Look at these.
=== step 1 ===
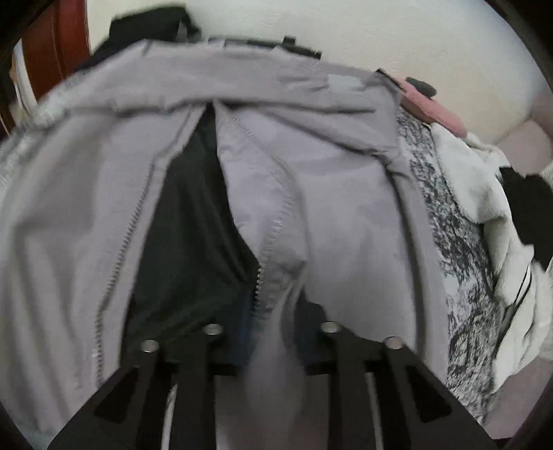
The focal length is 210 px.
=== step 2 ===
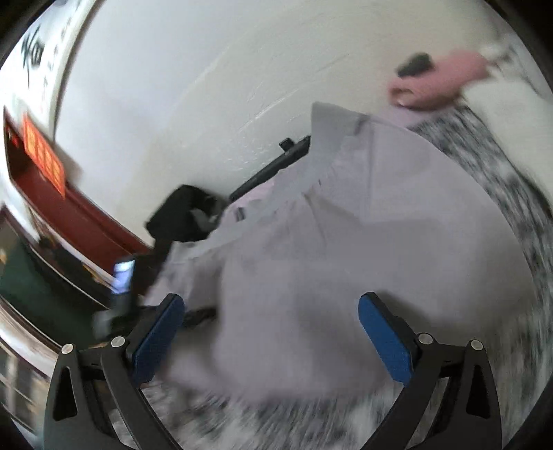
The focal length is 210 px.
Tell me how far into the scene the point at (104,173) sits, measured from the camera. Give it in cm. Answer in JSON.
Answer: {"result_cm": 63.8}
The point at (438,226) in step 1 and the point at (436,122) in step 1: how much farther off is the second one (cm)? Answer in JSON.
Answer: {"result_cm": 14.1}
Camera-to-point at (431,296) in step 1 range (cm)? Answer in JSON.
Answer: {"result_cm": 12.0}
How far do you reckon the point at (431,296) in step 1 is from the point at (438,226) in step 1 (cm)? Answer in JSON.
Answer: {"result_cm": 9.8}
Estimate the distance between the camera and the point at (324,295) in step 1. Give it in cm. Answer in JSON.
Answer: {"result_cm": 11.6}
